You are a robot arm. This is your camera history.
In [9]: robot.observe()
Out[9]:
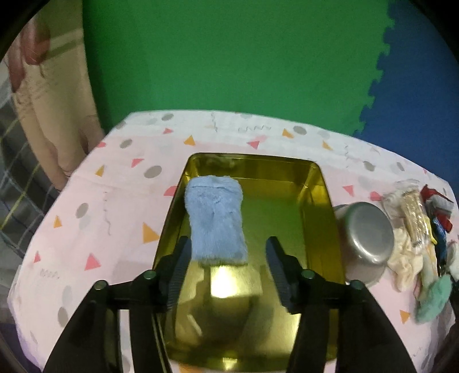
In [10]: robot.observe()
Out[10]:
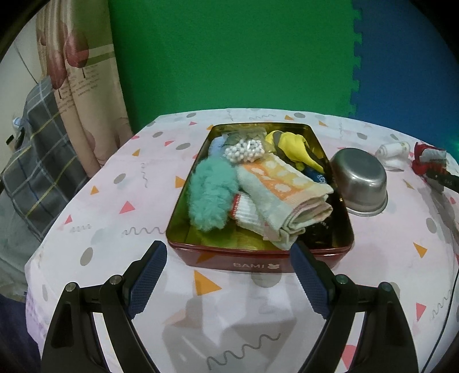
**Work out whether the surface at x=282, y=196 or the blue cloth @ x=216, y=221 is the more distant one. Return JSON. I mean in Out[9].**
{"result": "surface at x=282, y=196"}

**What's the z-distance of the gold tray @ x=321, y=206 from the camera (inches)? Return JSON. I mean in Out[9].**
{"result_in": 7.6}

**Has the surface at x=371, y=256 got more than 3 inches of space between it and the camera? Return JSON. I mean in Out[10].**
{"result": true}

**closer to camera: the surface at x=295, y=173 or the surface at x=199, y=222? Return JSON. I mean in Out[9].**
{"result": "surface at x=199, y=222"}

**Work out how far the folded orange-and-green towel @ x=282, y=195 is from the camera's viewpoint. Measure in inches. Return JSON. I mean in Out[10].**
{"result_in": 5.6}

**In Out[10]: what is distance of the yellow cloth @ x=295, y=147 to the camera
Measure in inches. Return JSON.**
{"result_in": 7.6}

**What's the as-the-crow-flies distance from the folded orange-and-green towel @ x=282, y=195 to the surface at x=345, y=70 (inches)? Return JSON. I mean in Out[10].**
{"result_in": 17.8}

